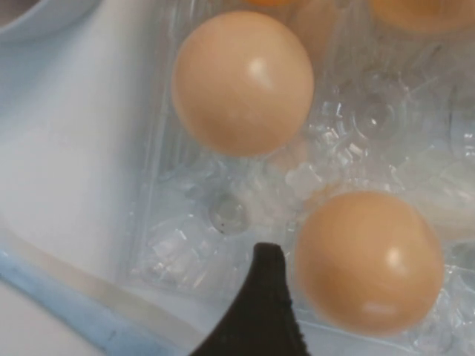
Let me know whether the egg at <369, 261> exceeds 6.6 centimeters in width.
No
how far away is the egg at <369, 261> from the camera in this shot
Around 5.1 inches
